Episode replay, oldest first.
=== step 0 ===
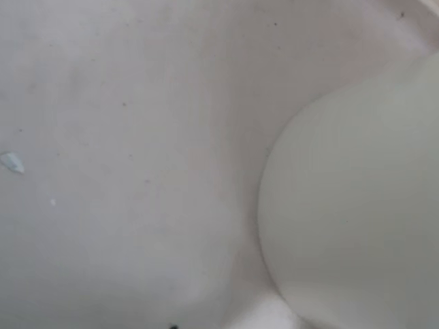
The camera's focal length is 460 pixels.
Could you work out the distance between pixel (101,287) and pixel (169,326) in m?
0.02 meters.
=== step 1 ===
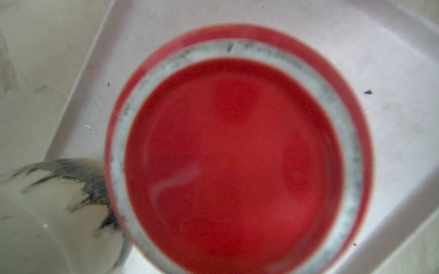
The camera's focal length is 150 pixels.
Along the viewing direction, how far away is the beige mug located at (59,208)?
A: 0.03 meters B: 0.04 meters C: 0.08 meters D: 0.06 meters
C
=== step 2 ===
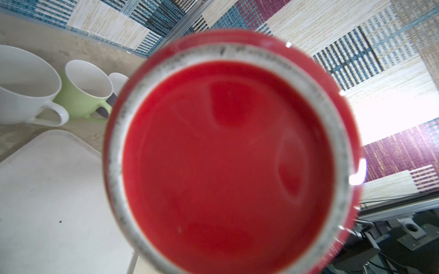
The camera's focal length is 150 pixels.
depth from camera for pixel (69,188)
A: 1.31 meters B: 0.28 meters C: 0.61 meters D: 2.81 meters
B
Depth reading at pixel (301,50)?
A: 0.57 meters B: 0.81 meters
A
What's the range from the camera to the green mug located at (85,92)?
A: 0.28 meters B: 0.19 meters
A
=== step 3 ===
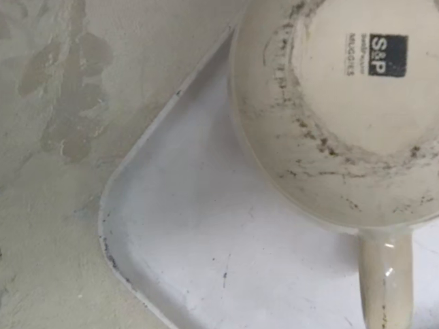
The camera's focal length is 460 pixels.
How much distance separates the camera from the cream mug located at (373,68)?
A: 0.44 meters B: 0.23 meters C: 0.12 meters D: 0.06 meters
C
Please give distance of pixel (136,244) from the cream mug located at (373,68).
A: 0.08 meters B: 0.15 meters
B
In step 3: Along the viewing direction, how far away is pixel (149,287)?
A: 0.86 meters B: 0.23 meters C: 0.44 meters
B
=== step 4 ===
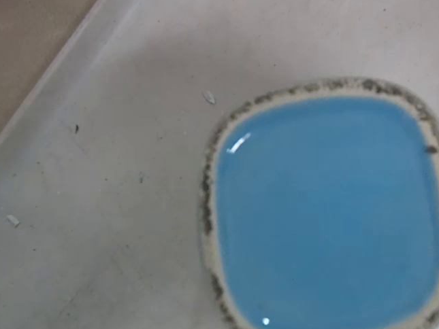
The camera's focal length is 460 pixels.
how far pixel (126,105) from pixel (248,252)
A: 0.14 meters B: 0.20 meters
A
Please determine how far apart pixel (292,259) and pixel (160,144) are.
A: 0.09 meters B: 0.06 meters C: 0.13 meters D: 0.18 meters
C
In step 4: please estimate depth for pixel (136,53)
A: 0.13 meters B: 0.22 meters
B
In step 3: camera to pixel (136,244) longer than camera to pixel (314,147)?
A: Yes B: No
A
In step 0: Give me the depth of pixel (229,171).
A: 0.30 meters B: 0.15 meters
B
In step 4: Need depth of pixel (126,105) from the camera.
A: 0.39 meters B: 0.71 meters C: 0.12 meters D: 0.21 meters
D
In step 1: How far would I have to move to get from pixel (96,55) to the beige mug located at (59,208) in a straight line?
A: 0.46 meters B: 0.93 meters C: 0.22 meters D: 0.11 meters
D
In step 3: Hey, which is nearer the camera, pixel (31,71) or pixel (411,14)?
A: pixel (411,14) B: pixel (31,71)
A
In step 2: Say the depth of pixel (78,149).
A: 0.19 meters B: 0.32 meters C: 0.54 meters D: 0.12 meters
B
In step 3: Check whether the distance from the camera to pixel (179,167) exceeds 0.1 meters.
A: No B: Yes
B
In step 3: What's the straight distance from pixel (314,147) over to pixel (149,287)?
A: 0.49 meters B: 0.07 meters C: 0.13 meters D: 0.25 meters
C
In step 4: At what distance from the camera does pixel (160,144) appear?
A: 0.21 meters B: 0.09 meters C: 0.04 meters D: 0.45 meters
A
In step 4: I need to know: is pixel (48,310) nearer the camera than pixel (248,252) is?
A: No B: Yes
A
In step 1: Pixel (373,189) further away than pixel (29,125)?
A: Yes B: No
B
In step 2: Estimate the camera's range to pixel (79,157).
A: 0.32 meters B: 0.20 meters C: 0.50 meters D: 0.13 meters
A
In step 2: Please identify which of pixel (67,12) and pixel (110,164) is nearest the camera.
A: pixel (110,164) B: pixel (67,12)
A
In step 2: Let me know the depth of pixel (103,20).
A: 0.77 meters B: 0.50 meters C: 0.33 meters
B
